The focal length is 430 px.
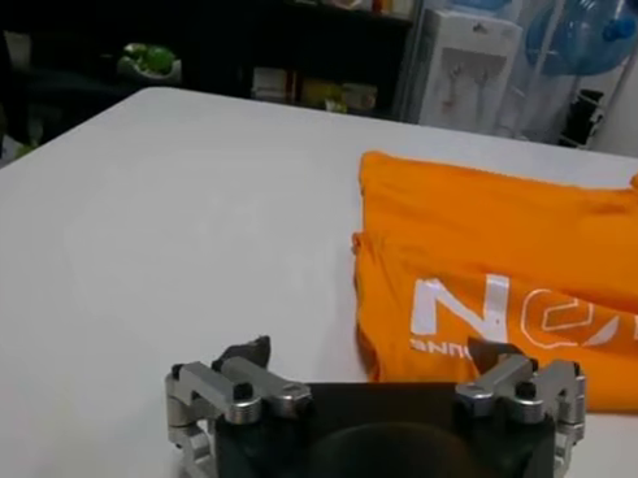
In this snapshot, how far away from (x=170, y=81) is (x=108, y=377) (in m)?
1.668

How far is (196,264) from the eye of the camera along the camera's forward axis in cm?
27.8

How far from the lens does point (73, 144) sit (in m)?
0.409

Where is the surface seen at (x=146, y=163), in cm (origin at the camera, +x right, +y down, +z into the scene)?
(-15.5, -6.8, 39.5)

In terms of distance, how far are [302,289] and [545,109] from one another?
6.751 ft

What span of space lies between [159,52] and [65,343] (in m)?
1.684

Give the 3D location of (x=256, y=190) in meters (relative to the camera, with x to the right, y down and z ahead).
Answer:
(-0.053, -0.042, 0.372)

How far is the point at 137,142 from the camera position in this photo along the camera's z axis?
43.2cm

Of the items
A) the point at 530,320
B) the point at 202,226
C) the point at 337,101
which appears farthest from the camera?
the point at 337,101

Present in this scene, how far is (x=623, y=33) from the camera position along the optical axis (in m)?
1.288

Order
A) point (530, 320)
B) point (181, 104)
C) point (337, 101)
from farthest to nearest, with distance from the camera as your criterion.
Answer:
point (337, 101) > point (181, 104) > point (530, 320)

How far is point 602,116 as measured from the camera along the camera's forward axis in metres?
1.644

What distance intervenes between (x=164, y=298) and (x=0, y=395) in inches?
3.27

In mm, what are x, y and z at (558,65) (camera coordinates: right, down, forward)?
(870, -631, 1488)

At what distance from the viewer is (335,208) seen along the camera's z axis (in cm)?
35.9

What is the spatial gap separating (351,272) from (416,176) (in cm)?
18.1

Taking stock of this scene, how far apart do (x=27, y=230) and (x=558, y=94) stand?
2.135m

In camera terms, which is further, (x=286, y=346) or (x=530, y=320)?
(x=530, y=320)

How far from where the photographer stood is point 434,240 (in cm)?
32.6

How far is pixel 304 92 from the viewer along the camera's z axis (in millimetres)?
1827

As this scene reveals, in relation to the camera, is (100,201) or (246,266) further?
(100,201)

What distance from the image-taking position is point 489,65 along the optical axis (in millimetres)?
1480

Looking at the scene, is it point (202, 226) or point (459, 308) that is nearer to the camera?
point (459, 308)
